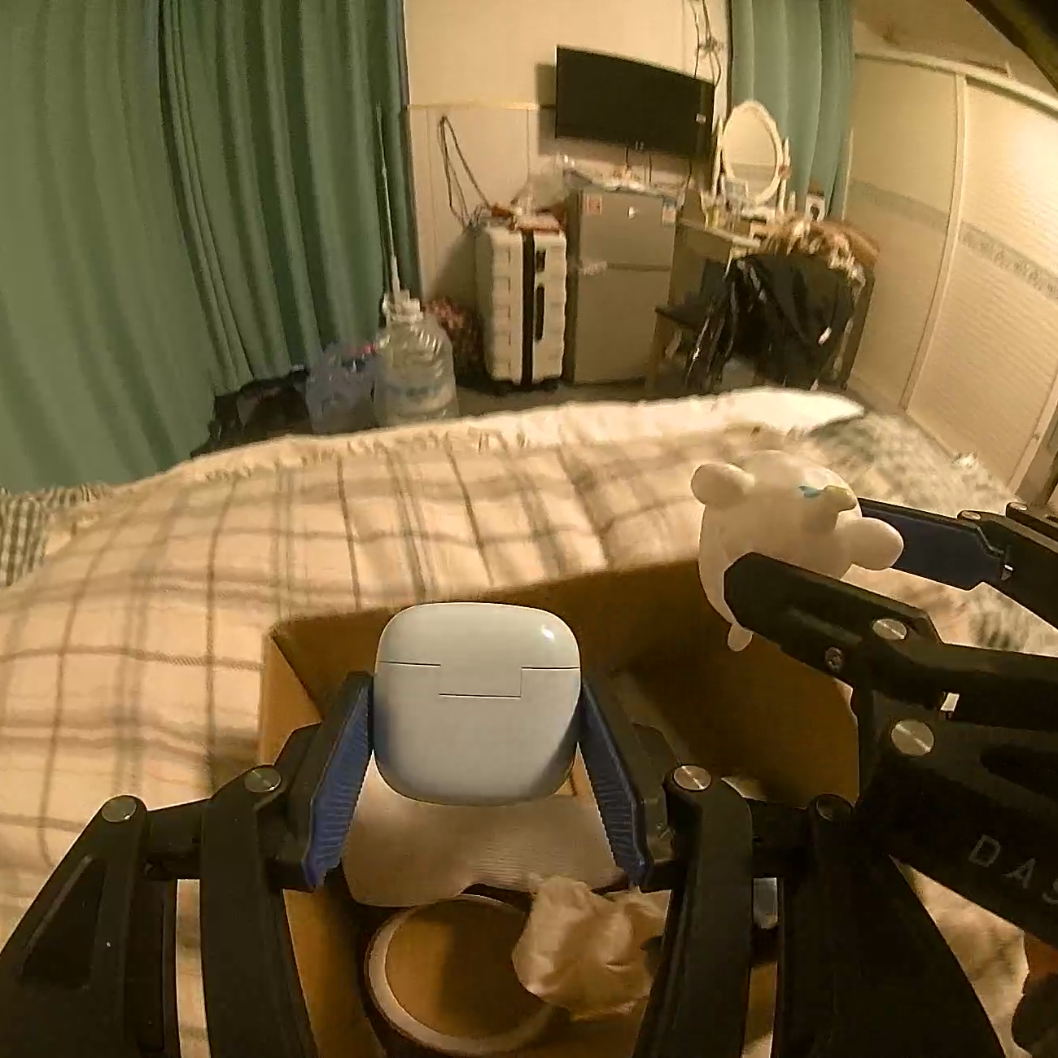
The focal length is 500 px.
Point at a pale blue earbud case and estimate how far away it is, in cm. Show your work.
Location: (475, 705)
Endpoints: (373, 701), (578, 707)
Size in the image = √((578 − 373)² + (707 − 701)²) = 205 px
Actual size ≈ 4.5 cm
Distance = focal length × actual size ÷ size in the image = 500 × 4.5 ÷ 205 = 11.0 cm
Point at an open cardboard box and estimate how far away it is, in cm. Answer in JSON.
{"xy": [657, 603], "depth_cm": 21.6}
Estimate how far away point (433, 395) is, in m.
1.536
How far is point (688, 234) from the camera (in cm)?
158.6
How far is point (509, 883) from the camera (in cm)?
17.2
